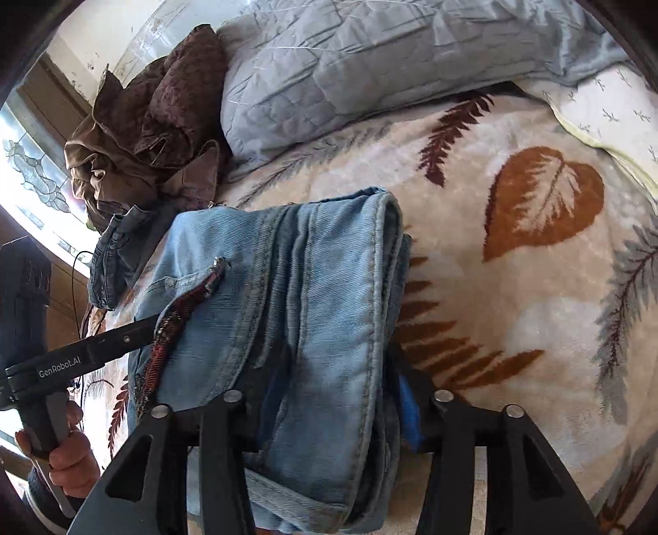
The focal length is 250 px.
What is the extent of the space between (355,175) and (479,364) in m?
0.197

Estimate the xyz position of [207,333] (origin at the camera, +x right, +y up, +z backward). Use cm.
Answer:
(-6.3, -2.5, -11.4)

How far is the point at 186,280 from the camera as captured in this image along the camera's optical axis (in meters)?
0.147

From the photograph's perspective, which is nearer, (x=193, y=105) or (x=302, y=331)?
(x=302, y=331)

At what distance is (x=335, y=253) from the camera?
4.30 inches

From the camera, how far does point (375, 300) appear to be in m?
0.092

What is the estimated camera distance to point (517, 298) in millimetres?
122

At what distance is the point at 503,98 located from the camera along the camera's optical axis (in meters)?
0.199

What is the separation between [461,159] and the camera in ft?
0.622

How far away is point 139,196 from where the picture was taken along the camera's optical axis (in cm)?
30.7

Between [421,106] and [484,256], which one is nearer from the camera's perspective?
[484,256]

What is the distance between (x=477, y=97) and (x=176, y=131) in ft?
1.399

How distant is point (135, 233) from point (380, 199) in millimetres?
417

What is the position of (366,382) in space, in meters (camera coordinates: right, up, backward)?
(0.012, -0.035, -0.084)

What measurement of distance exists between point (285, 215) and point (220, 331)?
0.221 feet

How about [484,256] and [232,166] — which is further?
[232,166]

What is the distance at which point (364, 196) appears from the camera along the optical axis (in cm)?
11.5

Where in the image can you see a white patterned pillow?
(608, 111)
